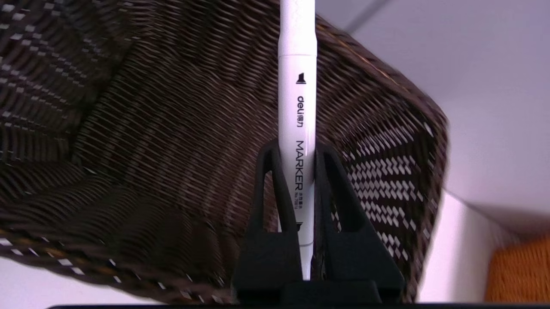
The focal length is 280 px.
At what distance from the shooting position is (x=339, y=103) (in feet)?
0.842

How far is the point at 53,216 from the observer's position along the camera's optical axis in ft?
0.472

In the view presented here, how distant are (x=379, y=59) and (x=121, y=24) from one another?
0.685 feet

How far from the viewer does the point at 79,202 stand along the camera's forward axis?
0.555 feet

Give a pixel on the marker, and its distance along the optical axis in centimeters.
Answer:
[297,107], 11.7 centimeters

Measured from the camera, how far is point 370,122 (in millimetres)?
260

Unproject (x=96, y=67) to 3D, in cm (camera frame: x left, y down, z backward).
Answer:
(14.0, -7.0, -21.6)

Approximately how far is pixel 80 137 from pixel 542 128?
0.366 m

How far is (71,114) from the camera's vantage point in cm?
20.6

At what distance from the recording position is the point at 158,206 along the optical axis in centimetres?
22.0

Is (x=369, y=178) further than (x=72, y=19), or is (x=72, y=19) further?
(x=369, y=178)

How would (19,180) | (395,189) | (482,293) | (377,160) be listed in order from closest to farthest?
(19,180)
(395,189)
(377,160)
(482,293)

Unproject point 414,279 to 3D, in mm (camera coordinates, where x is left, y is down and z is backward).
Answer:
(-96, 85, -189)

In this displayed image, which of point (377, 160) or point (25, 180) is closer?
point (25, 180)

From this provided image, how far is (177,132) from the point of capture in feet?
0.798

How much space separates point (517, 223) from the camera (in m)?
0.375

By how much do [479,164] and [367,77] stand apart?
179 mm

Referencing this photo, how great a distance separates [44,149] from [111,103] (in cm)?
6.0
